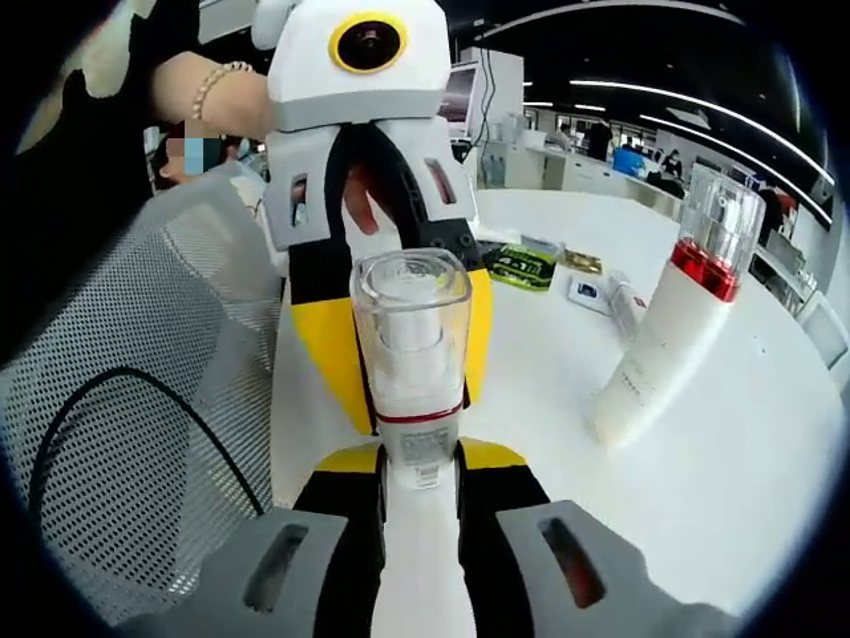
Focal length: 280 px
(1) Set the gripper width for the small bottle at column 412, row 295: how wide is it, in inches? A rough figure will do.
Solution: The small bottle at column 412, row 295: about 1 in.
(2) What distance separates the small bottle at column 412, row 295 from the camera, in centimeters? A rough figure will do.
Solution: Around 6 cm.
